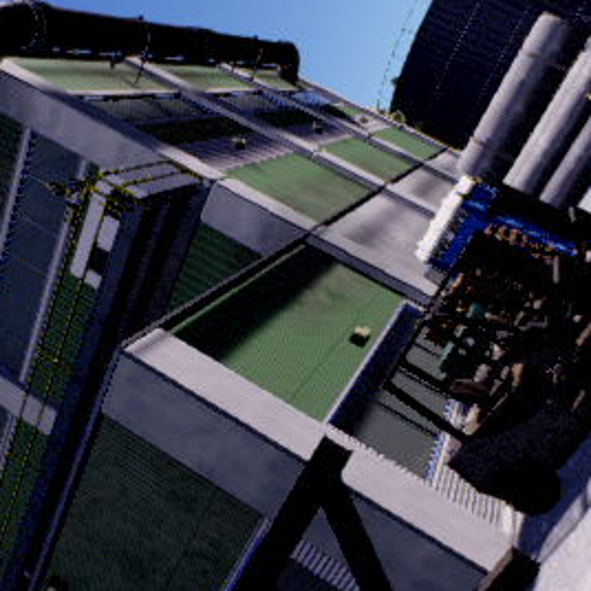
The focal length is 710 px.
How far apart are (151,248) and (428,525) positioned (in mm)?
9401

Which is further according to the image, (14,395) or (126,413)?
(14,395)

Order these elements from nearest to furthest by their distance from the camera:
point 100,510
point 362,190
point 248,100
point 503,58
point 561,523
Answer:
point 561,523
point 100,510
point 362,190
point 248,100
point 503,58

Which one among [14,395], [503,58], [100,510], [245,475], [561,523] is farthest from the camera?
[503,58]

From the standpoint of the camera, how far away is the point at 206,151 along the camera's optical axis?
1899cm

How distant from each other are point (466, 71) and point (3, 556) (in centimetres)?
4662

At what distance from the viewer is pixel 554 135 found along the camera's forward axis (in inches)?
838

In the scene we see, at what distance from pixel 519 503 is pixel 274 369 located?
3.67 meters

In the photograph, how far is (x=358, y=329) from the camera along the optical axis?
12.0 m

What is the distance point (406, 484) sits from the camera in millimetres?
8468

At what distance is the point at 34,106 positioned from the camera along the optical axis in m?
16.9

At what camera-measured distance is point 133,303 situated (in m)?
15.7

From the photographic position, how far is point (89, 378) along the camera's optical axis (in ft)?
48.7

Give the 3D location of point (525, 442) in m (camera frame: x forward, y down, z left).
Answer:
(7.82, 1.60, -2.40)

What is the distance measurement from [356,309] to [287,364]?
342 centimetres

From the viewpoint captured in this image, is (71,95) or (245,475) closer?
(245,475)

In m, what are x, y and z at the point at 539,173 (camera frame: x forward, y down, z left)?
(21.58, -3.35, -6.71)

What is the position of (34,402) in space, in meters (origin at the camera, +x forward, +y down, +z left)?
(19.36, 3.09, 7.61)

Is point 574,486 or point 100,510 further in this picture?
point 100,510

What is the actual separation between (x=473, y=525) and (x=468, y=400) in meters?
1.49

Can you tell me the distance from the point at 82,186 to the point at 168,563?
856 centimetres

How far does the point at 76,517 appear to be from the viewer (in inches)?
375

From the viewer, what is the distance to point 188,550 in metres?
9.06
